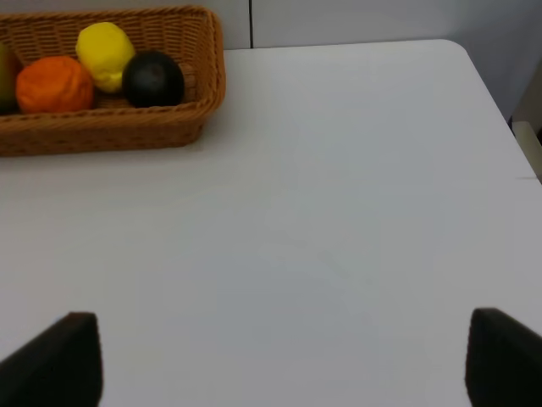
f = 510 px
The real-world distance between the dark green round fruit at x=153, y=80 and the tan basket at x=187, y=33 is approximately 12 cm.
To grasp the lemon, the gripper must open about 5 cm.
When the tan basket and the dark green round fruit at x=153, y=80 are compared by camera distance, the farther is the tan basket.
